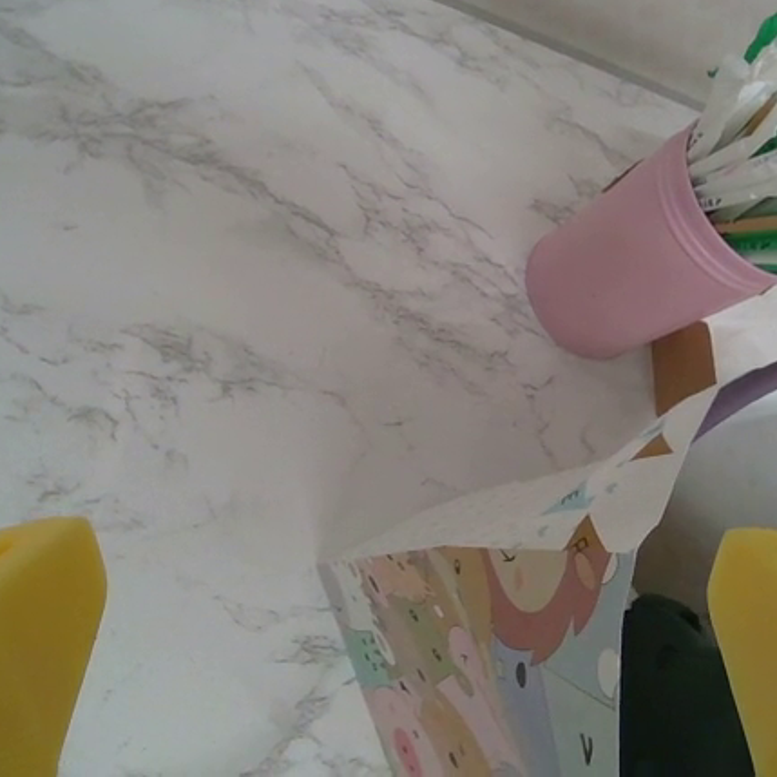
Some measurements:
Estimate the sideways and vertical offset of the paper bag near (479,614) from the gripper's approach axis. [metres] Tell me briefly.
It's 0.021 meters to the right and 0.102 meters down.
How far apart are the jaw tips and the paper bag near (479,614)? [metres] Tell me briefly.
About 0.129 meters from the paper bag near (479,614).
